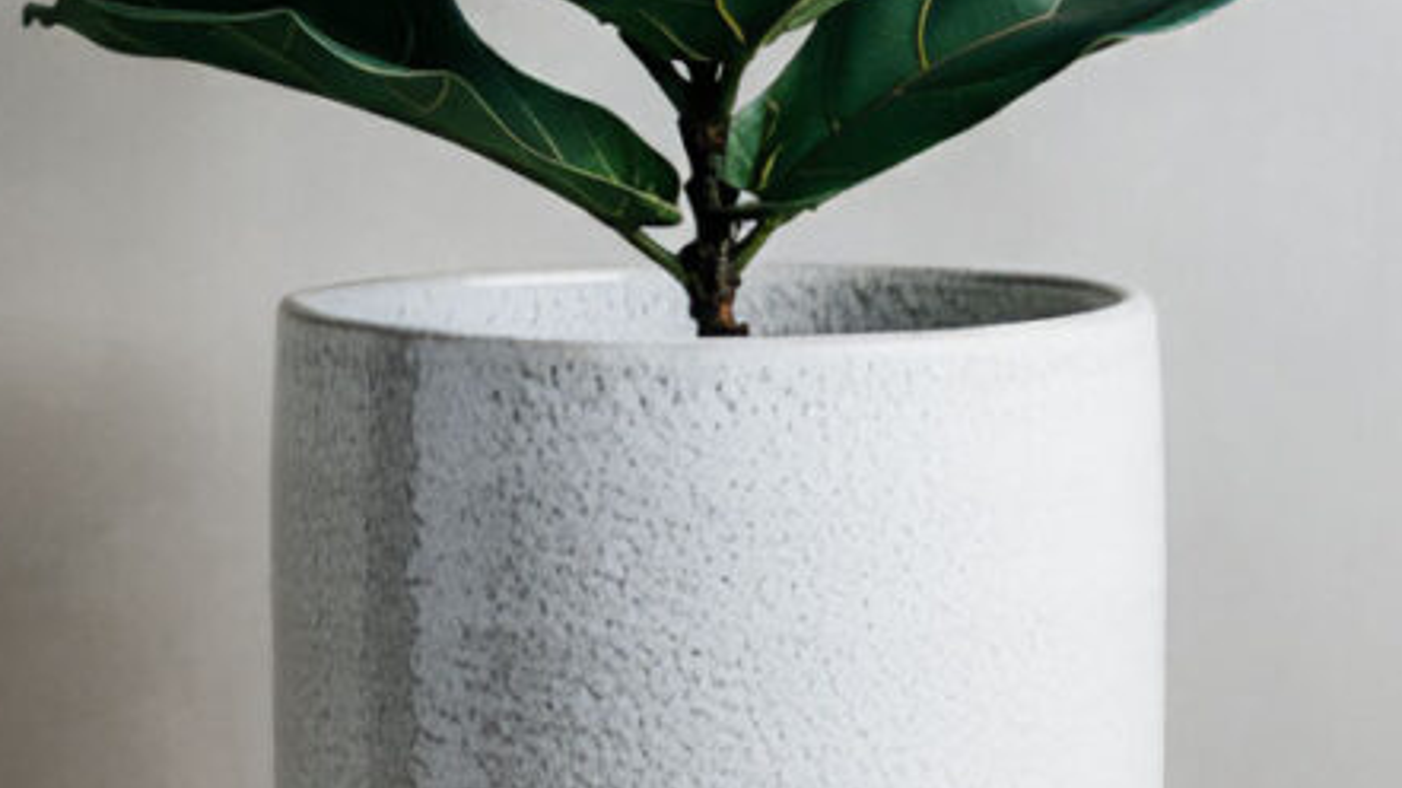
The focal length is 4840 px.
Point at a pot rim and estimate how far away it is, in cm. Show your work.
Pixel: (602, 278)
Edge pixels: (281, 309), (1149, 303)
Size in the image = √((1149 - 281)² + (309 - 303)²) = 868 px
True size ≈ 22.9 cm
Depth = focal length · true size / size in the image = 4840 · 22.9 / 868 = 127.7 cm
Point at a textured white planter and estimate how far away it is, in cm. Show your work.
Pixel: (716, 652)
Edge pixels: (281, 659), (1161, 652)
Size in the image = √((1161 - 281)² + (659 - 652)²) = 880 px
True size ≈ 21.3 cm
Depth = focal length · true size / size in the image = 4840 · 21.3 / 880 = 117.2 cm
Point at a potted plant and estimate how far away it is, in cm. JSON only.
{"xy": [716, 465], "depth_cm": 116.3}
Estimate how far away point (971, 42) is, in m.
1.224
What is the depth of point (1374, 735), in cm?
146.5
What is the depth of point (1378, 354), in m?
1.462
